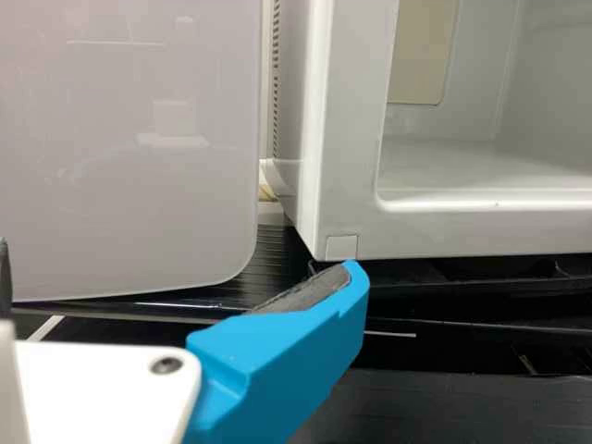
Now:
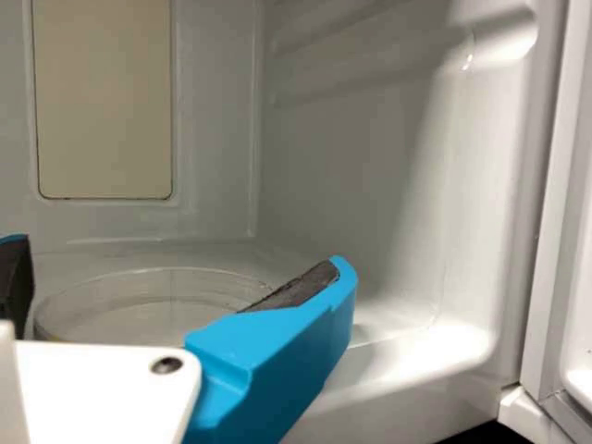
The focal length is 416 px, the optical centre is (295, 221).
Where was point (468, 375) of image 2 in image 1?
out of view
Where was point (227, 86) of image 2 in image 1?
[494, 17]
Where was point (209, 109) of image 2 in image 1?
[478, 36]
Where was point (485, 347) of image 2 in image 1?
out of view
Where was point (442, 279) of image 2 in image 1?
out of view
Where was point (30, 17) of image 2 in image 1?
out of view
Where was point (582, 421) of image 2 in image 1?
out of view
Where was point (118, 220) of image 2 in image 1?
[403, 119]
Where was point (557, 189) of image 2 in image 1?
out of view
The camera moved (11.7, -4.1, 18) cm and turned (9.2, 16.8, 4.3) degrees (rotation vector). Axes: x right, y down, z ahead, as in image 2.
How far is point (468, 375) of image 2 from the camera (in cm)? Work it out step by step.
Match in image 1: out of view, so can't triangulate
Estimated depth ≈ 17.7 cm
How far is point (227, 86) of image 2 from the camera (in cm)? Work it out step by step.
Match in image 1: (494, 17)
Lens distortion: small
Without the rotation = (494, 17) rotated by (-9.2, -16.8, -4.3) degrees = (341, 99)
Parallax in x = 341 - 227 = 114 px
Pixels from centre = 341 - 295 = 46 px
Depth = (focal length * move right - pixels from centre * move ahead) / parallax = (416 * 11.7 - 46 * 18) / 114 = (4867.2 - 828) / 114 = 4039.2 / 114 = 35.4 cm
